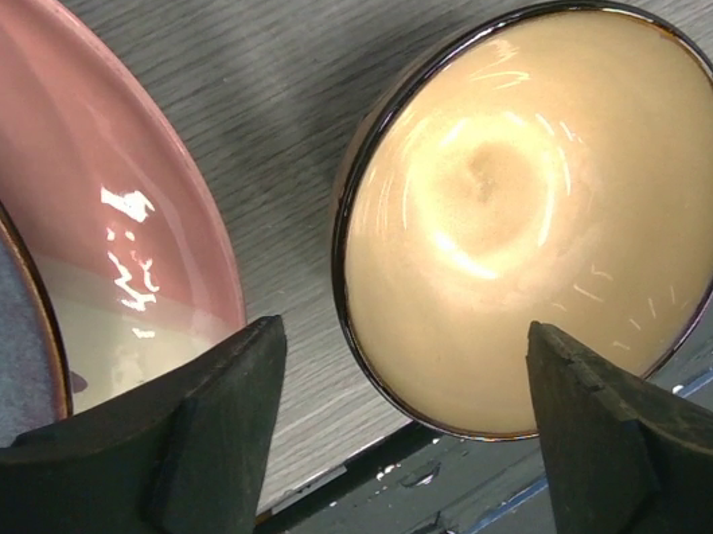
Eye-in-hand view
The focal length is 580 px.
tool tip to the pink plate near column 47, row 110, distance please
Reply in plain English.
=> That's about 9.5 centimetres.
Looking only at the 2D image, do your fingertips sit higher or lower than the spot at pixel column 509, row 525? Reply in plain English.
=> The fingertips are higher in the 2D image.
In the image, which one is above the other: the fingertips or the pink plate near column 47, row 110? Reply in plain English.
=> The pink plate near column 47, row 110 appears above the fingertips in the image.
